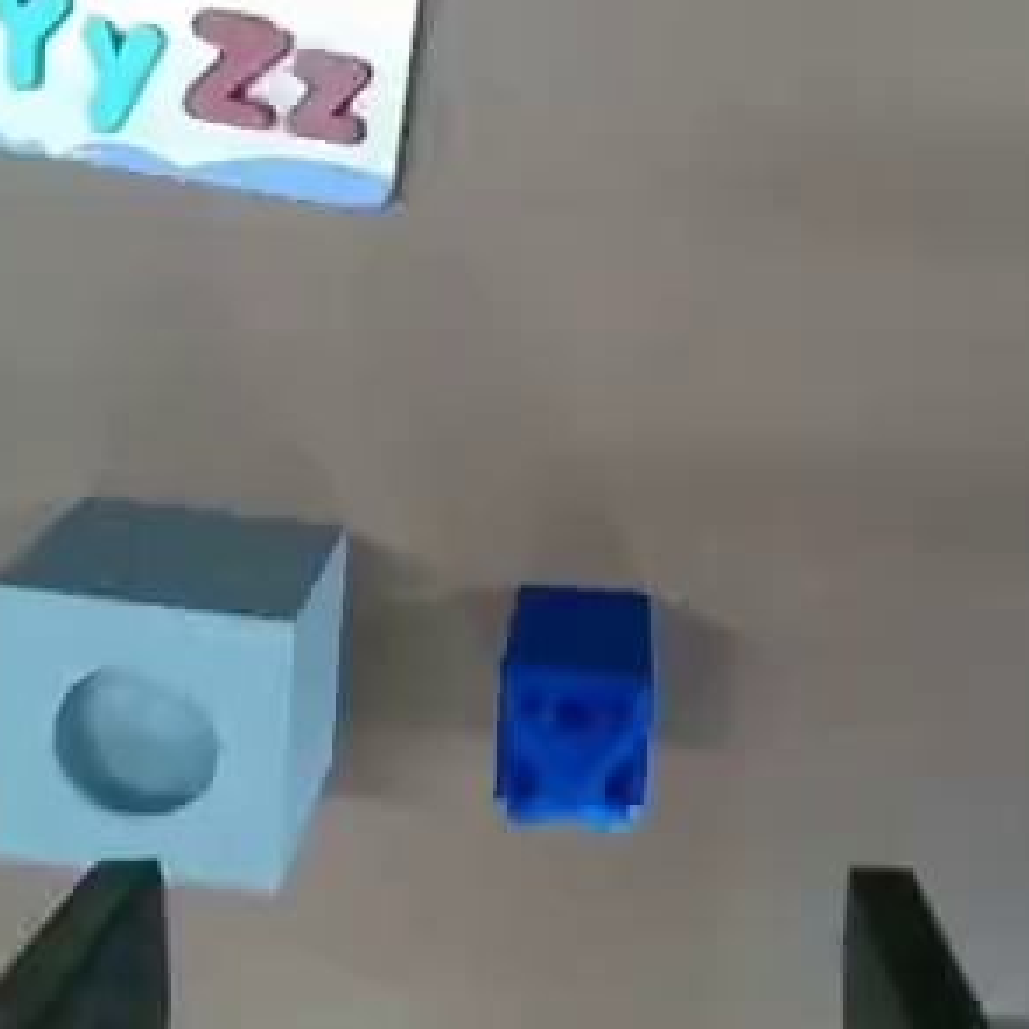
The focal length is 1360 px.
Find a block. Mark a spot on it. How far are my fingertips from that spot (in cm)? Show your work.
Where the fingertips would meet: at (511, 901), depth ≈ 15.6 cm
Block: at (582, 649), depth ≈ 41.9 cm
Ahead = object depth - fingertip depth = 41.9 - 15.6 = 26.3 cm
Right of the fingertips ≈ 0.8 cm
Down from the fingertips ≈ 0.7 cm
Straight-line distance = √(ahead² + right² + down²) = √(26.3² + 0.8² + 0.7²) = 26.3 cm
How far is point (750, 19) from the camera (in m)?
0.41
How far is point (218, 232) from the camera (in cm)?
43.0
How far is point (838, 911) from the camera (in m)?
0.50
